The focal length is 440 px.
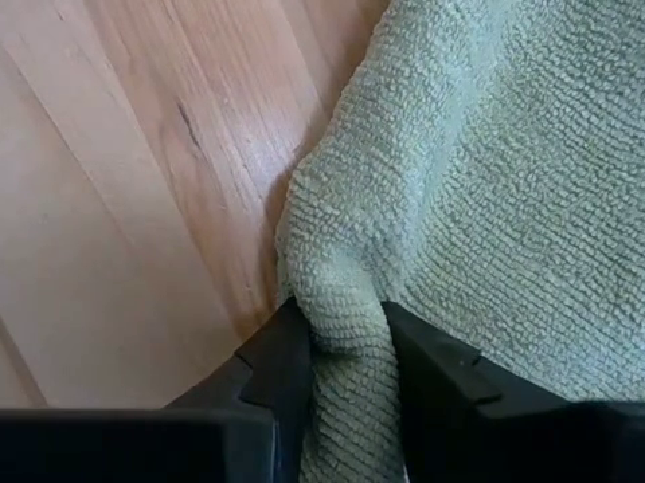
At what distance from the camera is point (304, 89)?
0.11 m

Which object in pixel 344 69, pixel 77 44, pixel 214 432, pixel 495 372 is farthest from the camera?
pixel 344 69

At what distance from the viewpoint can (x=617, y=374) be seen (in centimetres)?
10.9

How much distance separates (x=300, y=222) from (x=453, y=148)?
0.140 feet

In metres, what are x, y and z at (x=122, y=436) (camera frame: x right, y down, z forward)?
(-0.016, 0.016, 0.034)

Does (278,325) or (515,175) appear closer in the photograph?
(278,325)

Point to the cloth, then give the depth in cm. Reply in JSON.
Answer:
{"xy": [344, 341], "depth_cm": 8.6}

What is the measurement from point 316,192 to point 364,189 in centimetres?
1.0

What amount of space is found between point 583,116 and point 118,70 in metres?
0.11

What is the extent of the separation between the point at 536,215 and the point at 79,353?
0.368ft

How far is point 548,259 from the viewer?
0.11 m

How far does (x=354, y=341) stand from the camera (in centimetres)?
8.6

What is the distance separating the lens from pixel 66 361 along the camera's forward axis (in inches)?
3.67

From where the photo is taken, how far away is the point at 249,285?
0.350 ft

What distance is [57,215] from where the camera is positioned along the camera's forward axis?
0.09 m

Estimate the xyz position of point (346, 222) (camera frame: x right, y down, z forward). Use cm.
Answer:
(0.5, -0.4, 9.2)

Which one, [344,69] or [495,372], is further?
[344,69]

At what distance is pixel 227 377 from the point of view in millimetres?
65
